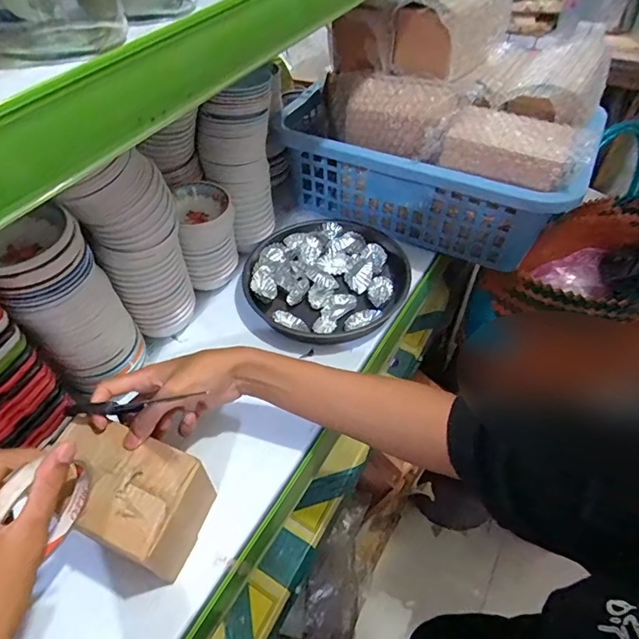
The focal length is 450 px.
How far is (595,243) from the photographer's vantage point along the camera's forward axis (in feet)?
2.62

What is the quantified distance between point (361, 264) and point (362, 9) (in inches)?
12.32

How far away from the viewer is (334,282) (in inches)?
24.11

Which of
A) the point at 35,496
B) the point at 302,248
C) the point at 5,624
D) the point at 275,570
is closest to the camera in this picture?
the point at 5,624

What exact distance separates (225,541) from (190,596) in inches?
1.98

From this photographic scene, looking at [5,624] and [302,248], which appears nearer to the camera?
[5,624]

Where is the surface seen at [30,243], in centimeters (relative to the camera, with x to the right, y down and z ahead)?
(-25.0, -6.6, 37.4)

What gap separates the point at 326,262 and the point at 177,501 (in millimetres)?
383

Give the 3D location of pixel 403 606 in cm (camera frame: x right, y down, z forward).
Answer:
(38.6, 133.5, 215.1)

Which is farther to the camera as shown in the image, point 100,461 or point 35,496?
point 100,461

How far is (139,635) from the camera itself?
37.0 cm

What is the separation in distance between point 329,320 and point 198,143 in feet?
0.93

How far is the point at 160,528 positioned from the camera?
0.34m

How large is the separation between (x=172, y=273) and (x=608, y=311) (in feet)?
1.82

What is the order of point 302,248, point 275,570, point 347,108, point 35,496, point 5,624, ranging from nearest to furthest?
point 5,624
point 35,496
point 275,570
point 347,108
point 302,248

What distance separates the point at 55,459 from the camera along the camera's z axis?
0.29m

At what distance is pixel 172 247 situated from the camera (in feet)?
1.59

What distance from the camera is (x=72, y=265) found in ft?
1.23

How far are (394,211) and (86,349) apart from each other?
440 mm

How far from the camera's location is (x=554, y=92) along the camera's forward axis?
528 millimetres

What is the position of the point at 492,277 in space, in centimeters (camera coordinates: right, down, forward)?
(25.4, -6.3, 67.6)

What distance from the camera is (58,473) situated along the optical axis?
0.29 metres

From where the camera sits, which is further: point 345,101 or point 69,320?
point 345,101
